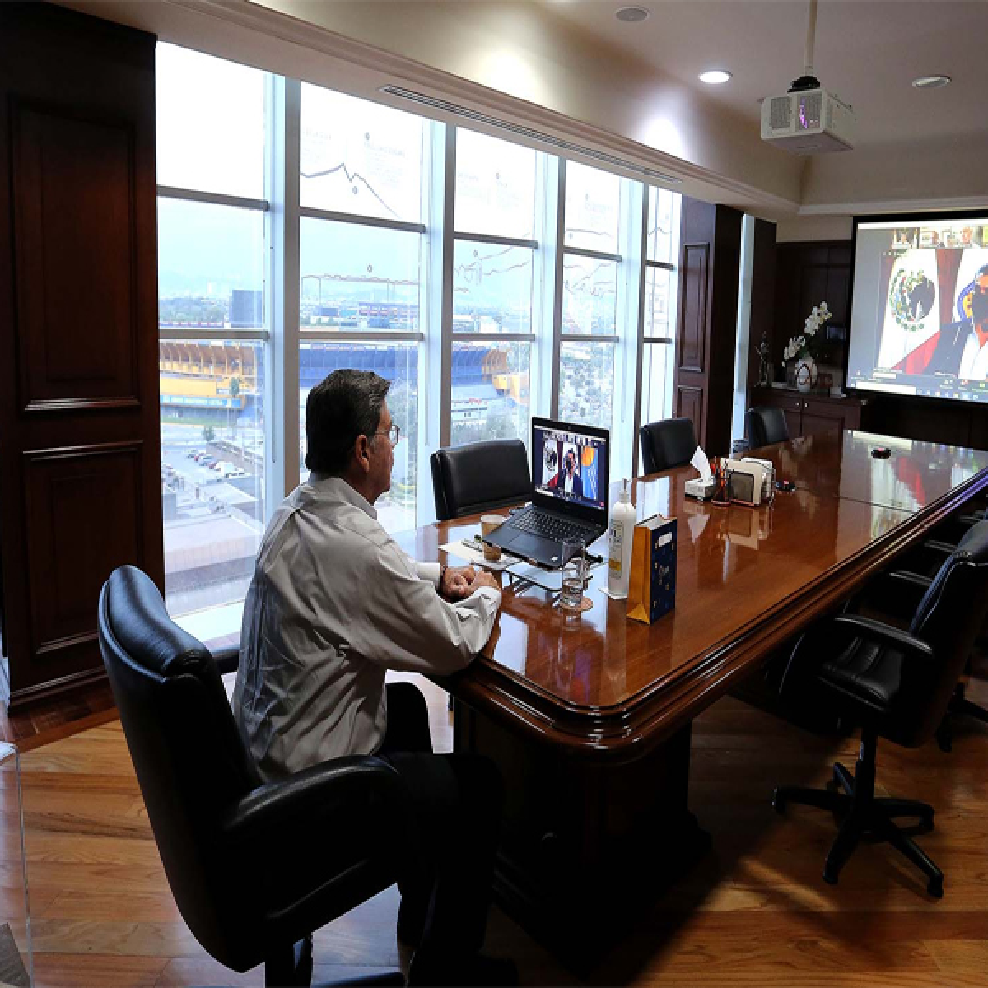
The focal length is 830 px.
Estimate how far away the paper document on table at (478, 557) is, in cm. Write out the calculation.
Edge pixels: (439, 546), (511, 568)
True size ≈ 21.7 cm
Size in pixels = sqrt((511 - 439)^2 + (568 - 546)^2) = 75 px
Depth = focal length * true size / size in pixels = 830 * 21.7 / 75 = 240.1 cm
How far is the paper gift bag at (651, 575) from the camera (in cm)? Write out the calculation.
Edge pixels: (658, 514), (649, 623)
True size ≈ 25.6 cm
Size in pixels = sqrt((658 - 649)^2 + (623 - 514)^2) = 109 px
Depth = focal length * true size / size in pixels = 830 * 25.6 / 109 = 194.9 cm
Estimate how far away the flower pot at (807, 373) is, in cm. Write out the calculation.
Edge pixels: (806, 355), (806, 392)
True size ≈ 30.8 cm
Size in pixels = 392 - 355 = 37 px
Depth = focal length * true size / size in pixels = 830 * 30.8 / 37 = 690.9 cm
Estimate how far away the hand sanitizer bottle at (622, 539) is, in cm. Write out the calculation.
Edge pixels: (625, 479), (616, 600)
True size ≈ 29.8 cm
Size in pixels = sqrt((625 - 616)^2 + (600 - 479)^2) = 121 px
Depth = focal length * true size / size in pixels = 830 * 29.8 / 121 = 204.4 cm
